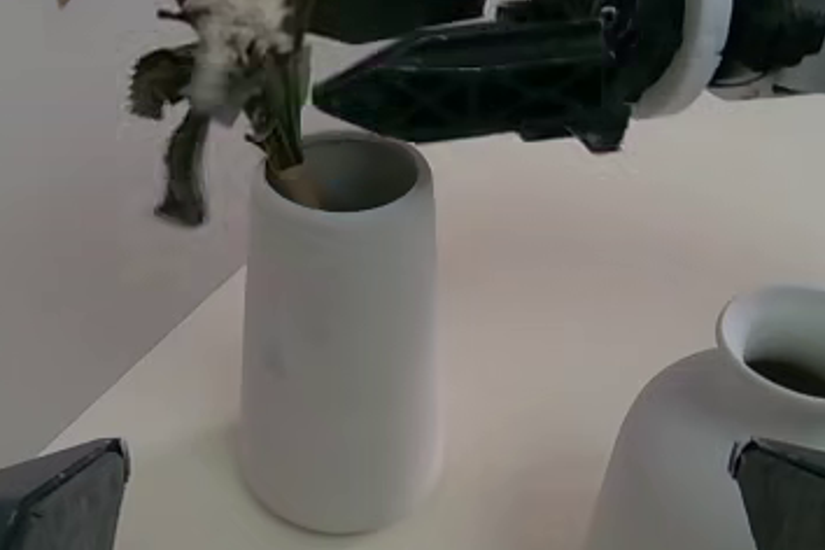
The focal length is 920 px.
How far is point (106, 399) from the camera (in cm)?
40.3
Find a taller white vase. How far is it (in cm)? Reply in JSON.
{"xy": [343, 432], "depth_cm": 31.6}
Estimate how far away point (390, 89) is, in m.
0.231
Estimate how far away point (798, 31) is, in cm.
26.1
